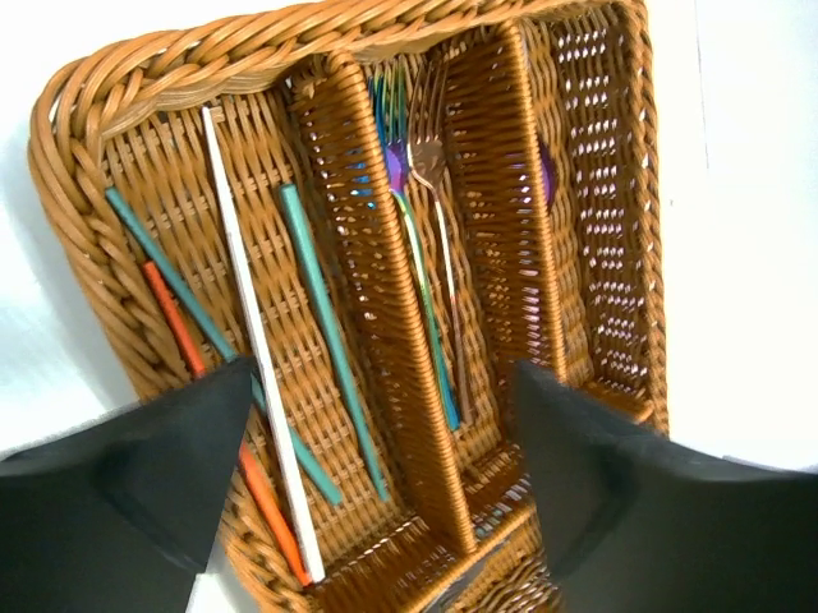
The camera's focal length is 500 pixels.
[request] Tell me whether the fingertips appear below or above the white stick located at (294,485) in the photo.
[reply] Above
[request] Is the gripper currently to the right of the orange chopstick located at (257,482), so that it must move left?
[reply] Yes
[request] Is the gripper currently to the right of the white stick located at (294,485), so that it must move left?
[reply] Yes
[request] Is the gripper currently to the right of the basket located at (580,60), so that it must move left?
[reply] No
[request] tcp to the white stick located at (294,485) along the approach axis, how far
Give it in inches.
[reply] 0.3 in
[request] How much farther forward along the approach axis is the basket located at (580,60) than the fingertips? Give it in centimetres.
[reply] 21.4 cm
